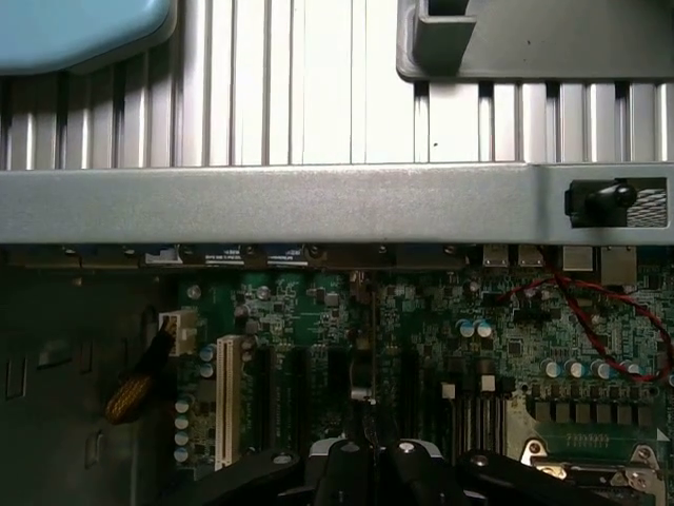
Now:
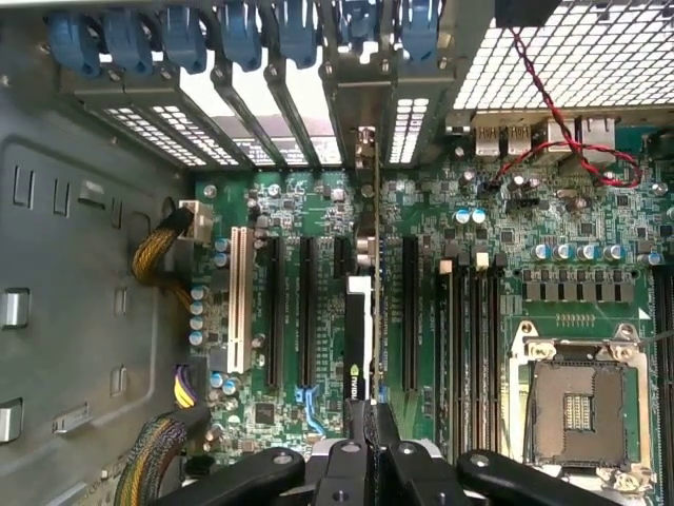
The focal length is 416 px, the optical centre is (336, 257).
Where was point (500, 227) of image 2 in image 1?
[508, 337]
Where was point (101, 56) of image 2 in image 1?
hidden
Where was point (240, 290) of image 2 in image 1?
[227, 407]
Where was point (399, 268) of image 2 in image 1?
[398, 380]
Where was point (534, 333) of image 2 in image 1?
[542, 453]
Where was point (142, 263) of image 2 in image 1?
[115, 414]
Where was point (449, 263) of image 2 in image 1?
[452, 386]
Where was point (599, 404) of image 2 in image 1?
out of view
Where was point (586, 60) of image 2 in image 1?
hidden
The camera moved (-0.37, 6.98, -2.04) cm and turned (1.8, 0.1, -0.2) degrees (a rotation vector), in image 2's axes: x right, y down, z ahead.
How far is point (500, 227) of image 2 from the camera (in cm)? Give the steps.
Same point in image 1: (508, 337)
Lens distortion: small
With the camera's turn undone = (508, 337) rotated by (-1.8, -0.1, 0.2) degrees = (508, 351)
Disparity in y = 351 - 227 = 124 px
Pixels from centre = 351 - 257 = 94 px
Depth = (focal length * move down - pixels from centre * move ahead) / disparity = (416 * 6.98 - 94 * (-2.04)) / 124 = (2903.68 - (-191.76)) / 124 = 3095.44 / 124 = 25.0 cm
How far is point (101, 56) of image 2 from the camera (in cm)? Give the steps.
Same point in image 1: hidden, so can't triangulate
Depth by eye ≈ 15.1 cm
